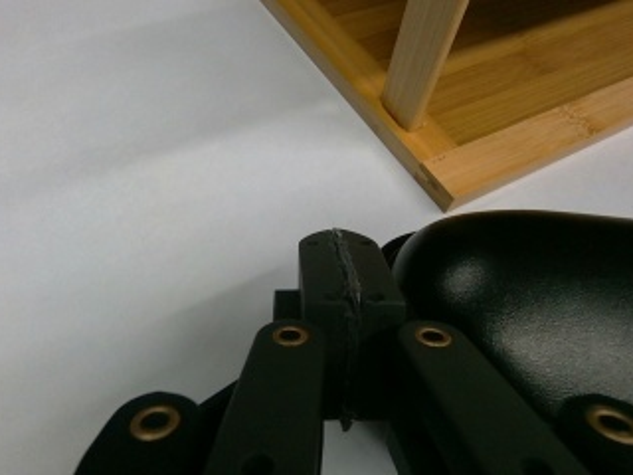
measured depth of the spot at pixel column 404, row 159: 18 cm
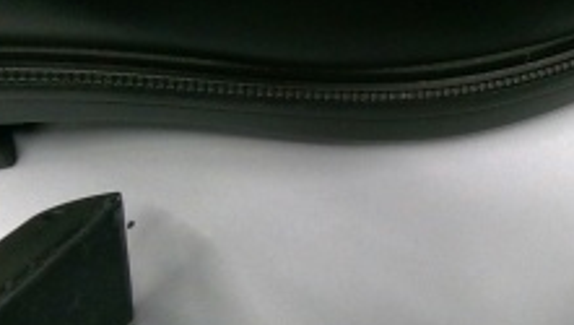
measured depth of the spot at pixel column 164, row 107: 11 cm
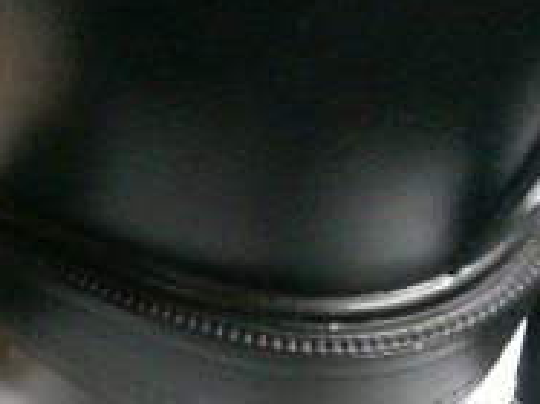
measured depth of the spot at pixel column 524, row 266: 8 cm
